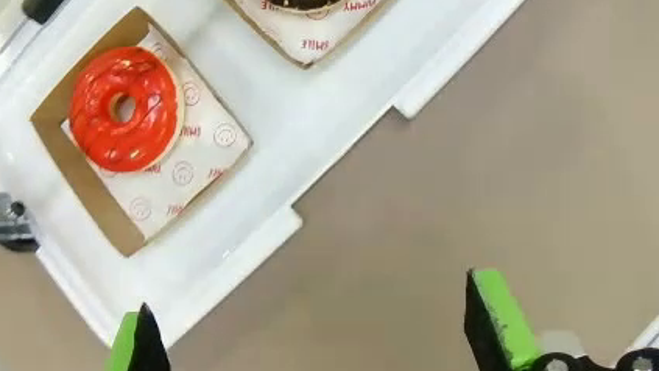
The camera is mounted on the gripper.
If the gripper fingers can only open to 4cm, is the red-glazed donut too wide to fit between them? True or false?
true
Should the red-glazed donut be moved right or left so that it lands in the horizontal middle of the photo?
right
